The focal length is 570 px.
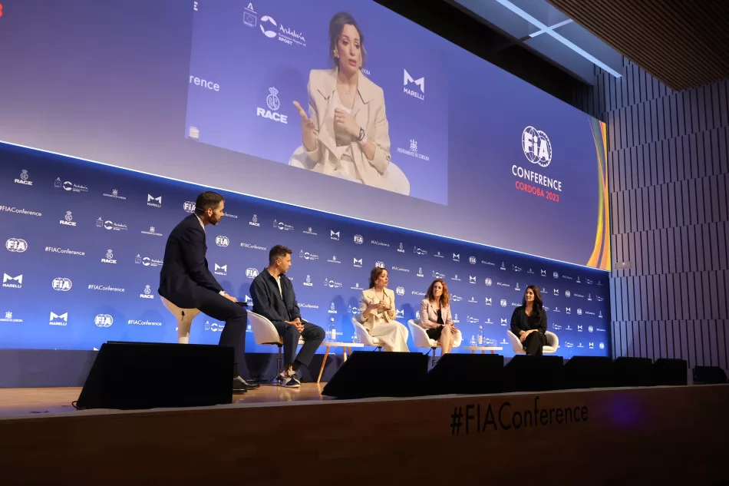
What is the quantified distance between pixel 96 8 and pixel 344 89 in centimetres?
250

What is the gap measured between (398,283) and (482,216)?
1.55m

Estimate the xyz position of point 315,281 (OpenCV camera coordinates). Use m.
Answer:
(-0.52, 0.41, 6.05)

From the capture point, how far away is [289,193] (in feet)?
18.1

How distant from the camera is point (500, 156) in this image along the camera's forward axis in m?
7.95

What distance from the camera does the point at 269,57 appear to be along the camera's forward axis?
550cm

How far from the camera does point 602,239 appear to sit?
9664 mm

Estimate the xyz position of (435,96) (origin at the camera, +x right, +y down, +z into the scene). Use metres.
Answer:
(0.88, -1.82, 7.06)

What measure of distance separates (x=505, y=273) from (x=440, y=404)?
21.9ft

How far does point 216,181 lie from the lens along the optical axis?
197 inches

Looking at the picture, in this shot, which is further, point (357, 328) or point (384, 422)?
point (357, 328)

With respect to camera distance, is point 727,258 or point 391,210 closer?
point 391,210

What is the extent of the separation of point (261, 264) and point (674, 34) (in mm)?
6082

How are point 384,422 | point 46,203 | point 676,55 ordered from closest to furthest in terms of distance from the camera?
point 384,422
point 46,203
point 676,55

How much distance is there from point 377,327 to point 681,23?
17.8 feet

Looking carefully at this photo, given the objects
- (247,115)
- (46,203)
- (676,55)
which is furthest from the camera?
(676,55)

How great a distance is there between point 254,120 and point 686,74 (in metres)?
6.95

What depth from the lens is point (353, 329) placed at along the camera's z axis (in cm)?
636

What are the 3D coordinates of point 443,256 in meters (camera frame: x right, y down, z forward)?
(1.03, 0.17, 7.45)

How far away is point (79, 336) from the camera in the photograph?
174 inches

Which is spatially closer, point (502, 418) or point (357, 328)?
point (502, 418)

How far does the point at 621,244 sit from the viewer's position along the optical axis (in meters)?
9.80

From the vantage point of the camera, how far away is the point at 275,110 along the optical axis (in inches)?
216
